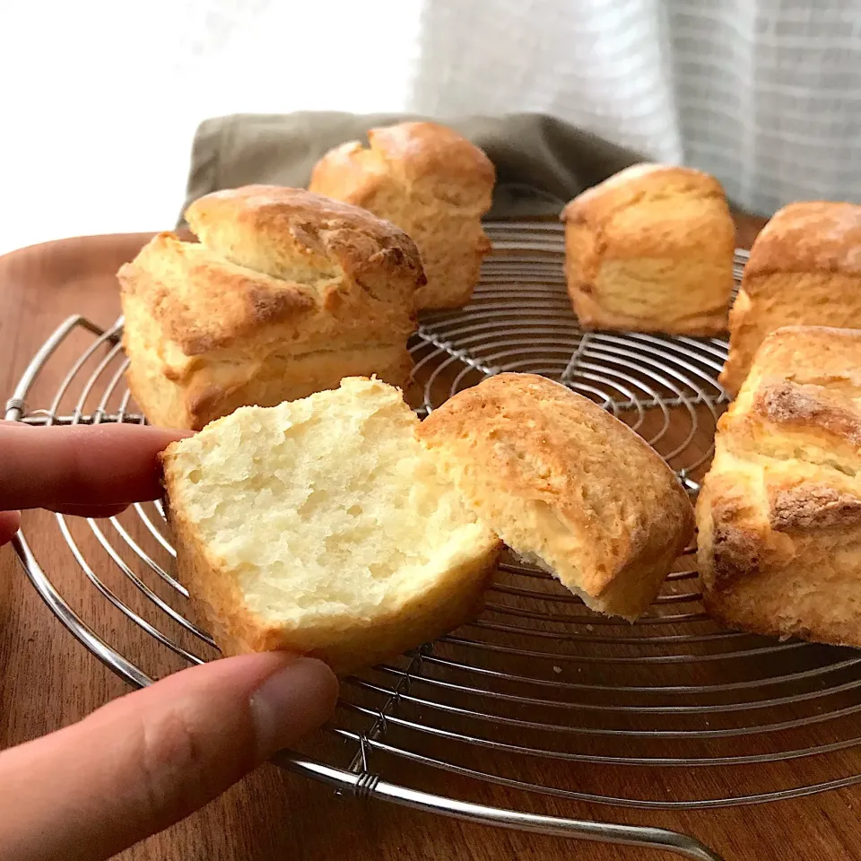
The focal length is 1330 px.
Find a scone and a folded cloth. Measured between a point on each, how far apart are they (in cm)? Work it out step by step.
Scone: pixel (324, 529), depth ≈ 22.8 cm
Folded cloth: pixel (506, 140), depth ≈ 42.5 cm
Offset in the image plane ≈ 11.8 cm
Depth offset = 42.5 − 22.8 = 19.7 cm
Total distance = √(offset in the image plane² + depth offset²) = √(11.8² + 19.7²) = 23.0 cm
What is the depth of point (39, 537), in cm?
26.6
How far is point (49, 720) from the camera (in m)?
0.228
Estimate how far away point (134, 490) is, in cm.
24.4
